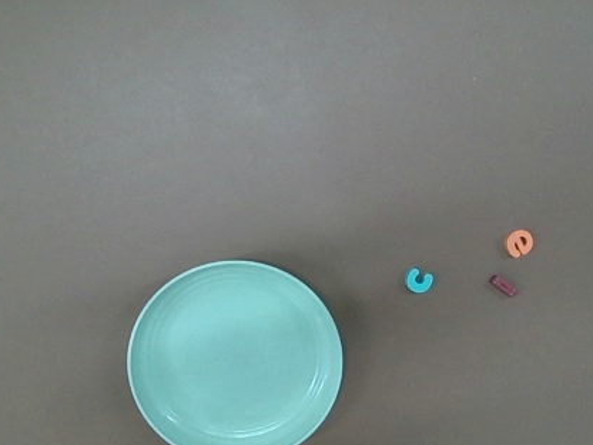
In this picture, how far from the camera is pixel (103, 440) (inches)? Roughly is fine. 21 in
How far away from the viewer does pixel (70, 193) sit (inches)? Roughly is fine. 20 in
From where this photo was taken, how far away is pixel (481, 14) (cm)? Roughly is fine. 51 cm
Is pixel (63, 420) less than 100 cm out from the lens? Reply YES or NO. YES
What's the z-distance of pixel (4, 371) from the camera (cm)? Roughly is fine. 51 cm
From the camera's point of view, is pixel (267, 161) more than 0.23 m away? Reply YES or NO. YES
